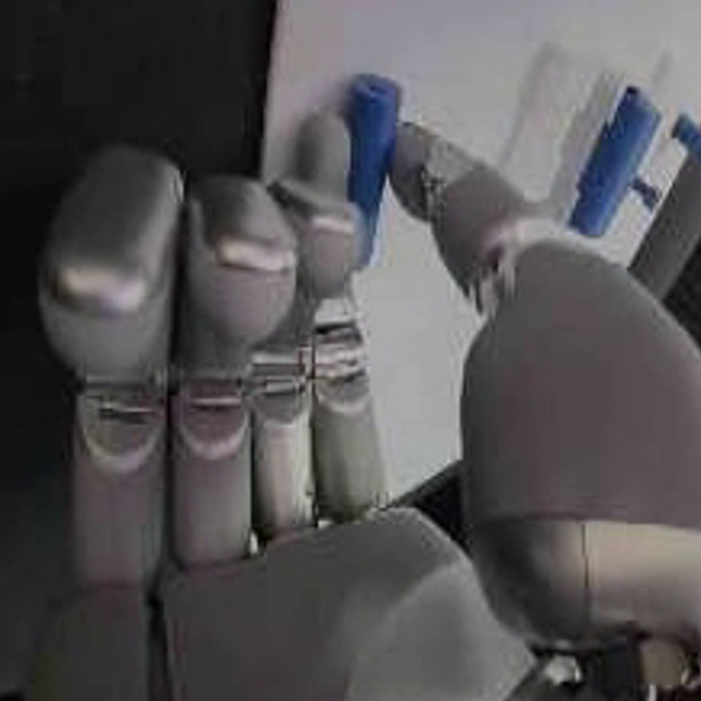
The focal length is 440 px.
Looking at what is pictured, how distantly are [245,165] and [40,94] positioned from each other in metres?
0.06

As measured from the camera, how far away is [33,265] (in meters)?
0.11

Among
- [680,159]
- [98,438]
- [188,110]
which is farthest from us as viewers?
[680,159]

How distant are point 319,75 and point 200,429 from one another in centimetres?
7.9

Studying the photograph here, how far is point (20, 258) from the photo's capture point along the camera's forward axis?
0.338ft

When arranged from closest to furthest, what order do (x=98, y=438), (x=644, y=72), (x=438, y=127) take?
(x=98, y=438) < (x=438, y=127) < (x=644, y=72)

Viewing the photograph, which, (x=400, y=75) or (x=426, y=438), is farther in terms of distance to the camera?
(x=426, y=438)

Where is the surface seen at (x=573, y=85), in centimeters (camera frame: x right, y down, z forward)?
(9.7, -9.0, 15.6)

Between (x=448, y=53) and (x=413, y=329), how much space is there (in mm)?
113

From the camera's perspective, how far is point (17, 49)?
72 millimetres

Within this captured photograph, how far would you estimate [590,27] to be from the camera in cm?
13.9

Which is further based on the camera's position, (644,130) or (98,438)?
(644,130)

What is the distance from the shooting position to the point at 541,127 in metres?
0.16

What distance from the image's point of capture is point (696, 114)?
9.70 inches

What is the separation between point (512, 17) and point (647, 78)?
4.88 inches

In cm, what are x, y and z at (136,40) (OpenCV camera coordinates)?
(-5.2, -5.7, 8.5)

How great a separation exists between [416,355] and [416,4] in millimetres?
151

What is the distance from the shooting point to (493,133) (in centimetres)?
15.3

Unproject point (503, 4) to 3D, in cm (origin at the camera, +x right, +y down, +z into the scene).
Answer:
(5.0, -9.0, 11.7)

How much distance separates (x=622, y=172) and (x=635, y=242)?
21.9 cm

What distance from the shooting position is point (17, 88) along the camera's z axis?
0.08 metres

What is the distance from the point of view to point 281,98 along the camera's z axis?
108 millimetres
